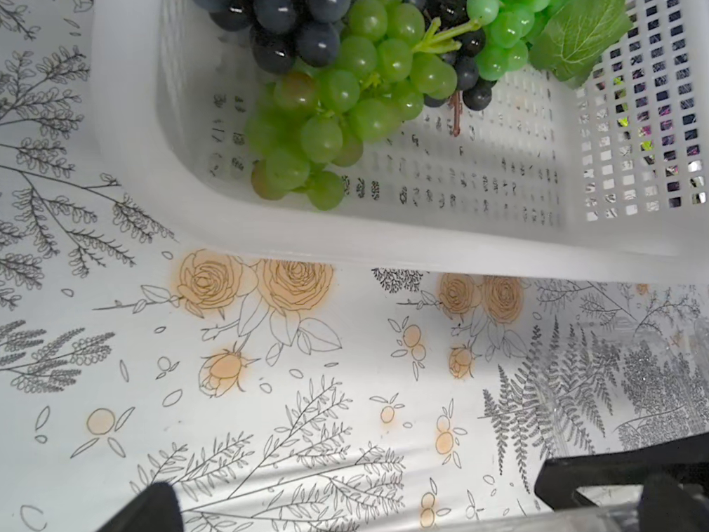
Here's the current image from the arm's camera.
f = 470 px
Bucketing x into two bins where bin 0 is the left half, which does the part of the white perforated plastic basket at [581, 182] fall in, column 0 or column 1? column 1
Would shifting the gripper to the left, as the camera sees it, shrink its sideways misalignment with the green leaf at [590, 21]? no
